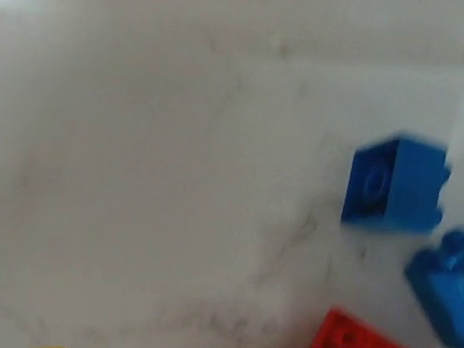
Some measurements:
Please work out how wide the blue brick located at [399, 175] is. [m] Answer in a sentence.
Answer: The blue brick located at [399, 175] has a width of 0.035m.
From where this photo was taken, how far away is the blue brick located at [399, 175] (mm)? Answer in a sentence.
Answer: Looking through the camera, the blue brick located at [399, 175] is about 168mm away.
